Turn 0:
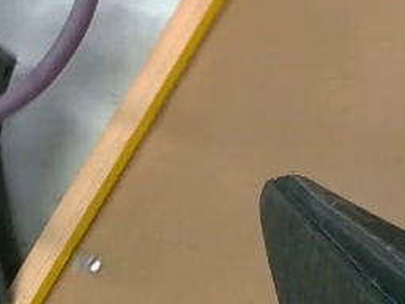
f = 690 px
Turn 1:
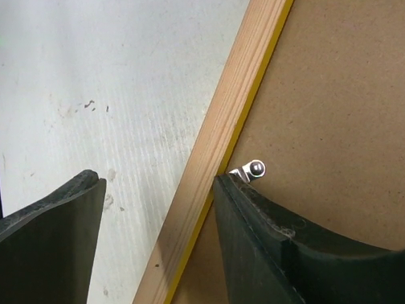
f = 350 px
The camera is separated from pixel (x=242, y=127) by 6.1in.
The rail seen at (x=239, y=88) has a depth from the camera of 5.8in.
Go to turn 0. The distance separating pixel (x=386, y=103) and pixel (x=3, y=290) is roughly 7.1in.
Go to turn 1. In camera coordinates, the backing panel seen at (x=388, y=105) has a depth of 5.2in.
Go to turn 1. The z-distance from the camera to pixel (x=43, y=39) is 9.4in.
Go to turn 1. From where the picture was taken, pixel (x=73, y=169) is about 8.6in away.
